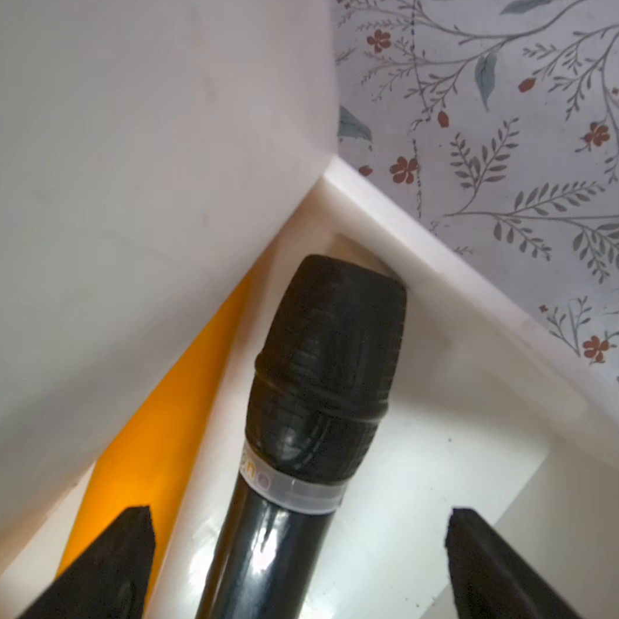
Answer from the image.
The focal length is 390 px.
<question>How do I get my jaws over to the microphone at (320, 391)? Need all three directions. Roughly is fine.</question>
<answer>5 mm to the right, 20 mm up, 26 mm forward</answer>
